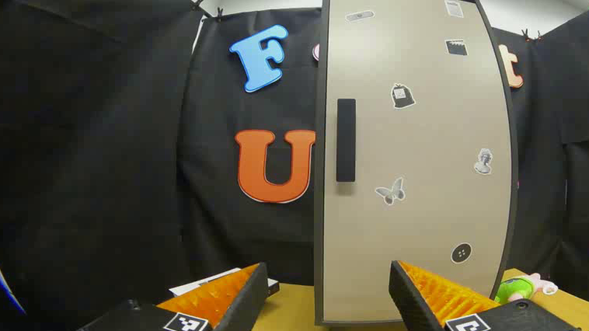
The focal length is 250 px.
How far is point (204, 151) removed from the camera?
898mm

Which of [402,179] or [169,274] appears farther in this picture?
[169,274]

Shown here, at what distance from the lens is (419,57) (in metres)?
0.378

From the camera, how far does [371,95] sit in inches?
15.47

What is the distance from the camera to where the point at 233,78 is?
96.3cm

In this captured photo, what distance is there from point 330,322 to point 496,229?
14.73 inches

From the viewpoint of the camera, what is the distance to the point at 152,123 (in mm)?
816

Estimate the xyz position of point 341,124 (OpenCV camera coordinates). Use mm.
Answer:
(75, -75, 389)

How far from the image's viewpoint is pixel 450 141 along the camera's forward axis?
0.363 metres

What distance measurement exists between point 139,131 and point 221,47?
0.550 metres

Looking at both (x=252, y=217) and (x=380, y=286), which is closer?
(x=380, y=286)

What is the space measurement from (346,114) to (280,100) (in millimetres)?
576

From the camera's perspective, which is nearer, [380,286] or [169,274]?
[380,286]

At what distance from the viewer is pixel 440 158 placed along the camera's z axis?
36.4 cm

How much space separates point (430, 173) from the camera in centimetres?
36.6

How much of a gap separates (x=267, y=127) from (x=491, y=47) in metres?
0.760

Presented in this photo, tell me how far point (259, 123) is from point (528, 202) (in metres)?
1.185

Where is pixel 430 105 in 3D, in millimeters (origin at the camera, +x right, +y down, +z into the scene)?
(233, -120, 374)

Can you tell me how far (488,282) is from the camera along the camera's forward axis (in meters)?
0.329

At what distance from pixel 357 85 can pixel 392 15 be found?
0.682 feet

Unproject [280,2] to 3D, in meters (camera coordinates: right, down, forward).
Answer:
(-0.125, -1.010, 1.099)
